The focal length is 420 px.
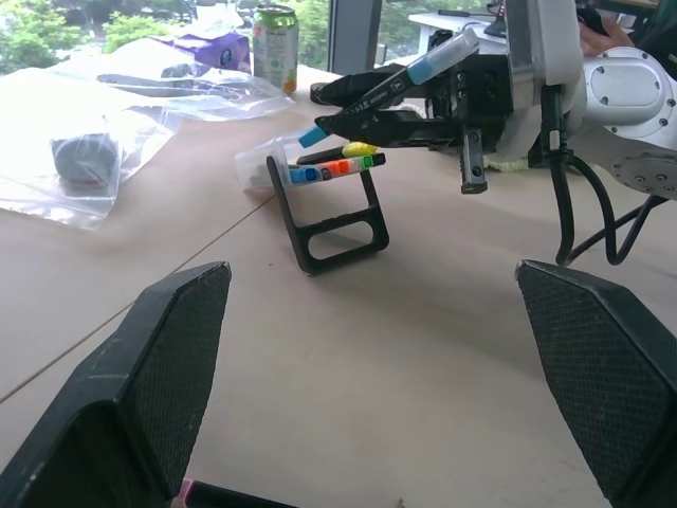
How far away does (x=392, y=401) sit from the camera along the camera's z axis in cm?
22.7

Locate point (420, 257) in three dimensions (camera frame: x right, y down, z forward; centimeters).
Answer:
(6.4, 0.1, 32.9)

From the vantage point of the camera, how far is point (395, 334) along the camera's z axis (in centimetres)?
26.6

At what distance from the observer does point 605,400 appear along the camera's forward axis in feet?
0.225

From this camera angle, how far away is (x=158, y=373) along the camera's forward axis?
64 millimetres

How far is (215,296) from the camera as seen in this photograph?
0.294 feet

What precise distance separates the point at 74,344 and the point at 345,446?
165 millimetres

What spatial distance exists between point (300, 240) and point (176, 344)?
225 millimetres

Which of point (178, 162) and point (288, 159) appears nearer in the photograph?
point (288, 159)

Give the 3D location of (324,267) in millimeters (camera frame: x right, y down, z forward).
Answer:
(-10, 8, 302)

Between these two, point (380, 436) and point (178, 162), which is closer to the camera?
point (380, 436)

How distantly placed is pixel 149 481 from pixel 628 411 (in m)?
0.074

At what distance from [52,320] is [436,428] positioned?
0.231 m

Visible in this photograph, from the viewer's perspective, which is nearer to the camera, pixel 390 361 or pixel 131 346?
pixel 131 346

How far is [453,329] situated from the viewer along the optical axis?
272 millimetres

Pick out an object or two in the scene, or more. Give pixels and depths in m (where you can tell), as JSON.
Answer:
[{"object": "pen holder", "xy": [333, 206]}, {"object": "blue-ended pen", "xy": [407, 79], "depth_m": 0.214}]

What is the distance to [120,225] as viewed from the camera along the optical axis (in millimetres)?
331

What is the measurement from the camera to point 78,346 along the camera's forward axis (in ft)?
0.784
